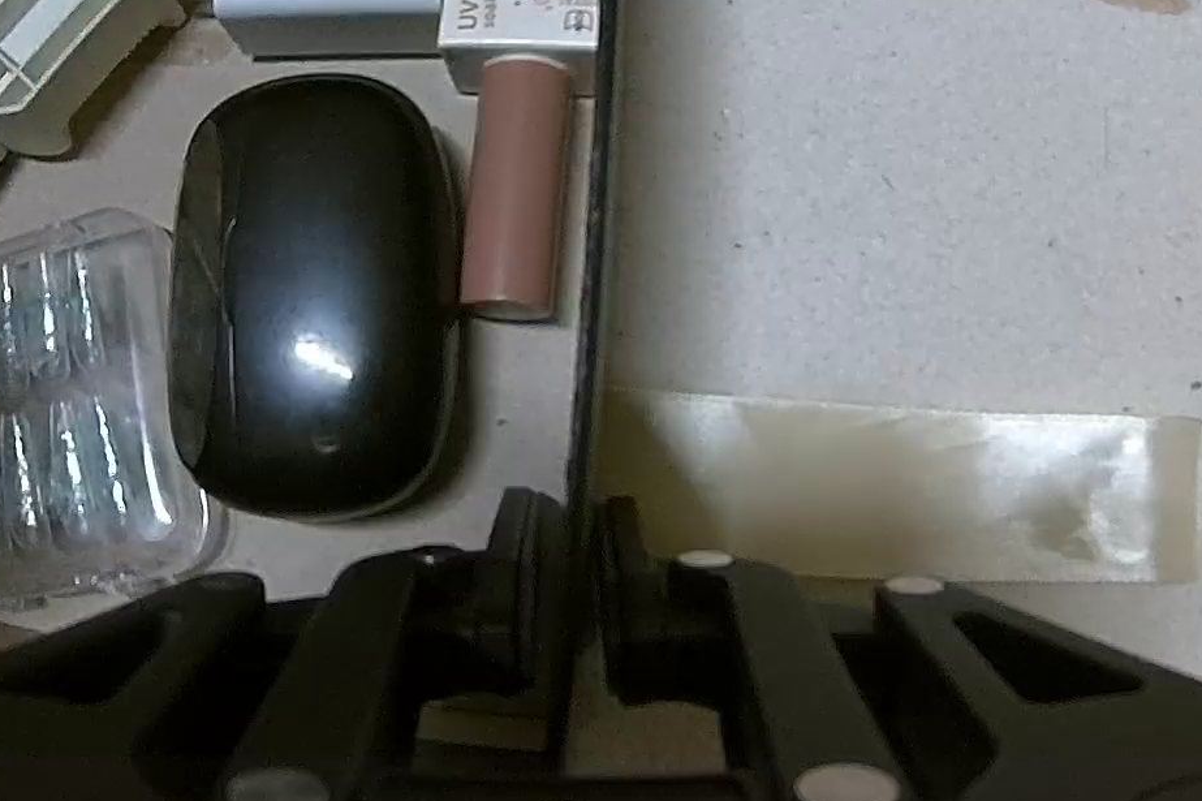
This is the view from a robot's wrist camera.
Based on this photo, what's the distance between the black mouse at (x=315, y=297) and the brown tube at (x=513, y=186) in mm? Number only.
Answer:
39
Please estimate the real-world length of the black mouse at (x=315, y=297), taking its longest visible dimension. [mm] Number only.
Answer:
75
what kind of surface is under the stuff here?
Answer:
plain greyish cardboard-like surface
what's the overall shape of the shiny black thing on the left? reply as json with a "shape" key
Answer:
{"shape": "rounded oval"}
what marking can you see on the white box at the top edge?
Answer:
the letters "uv"
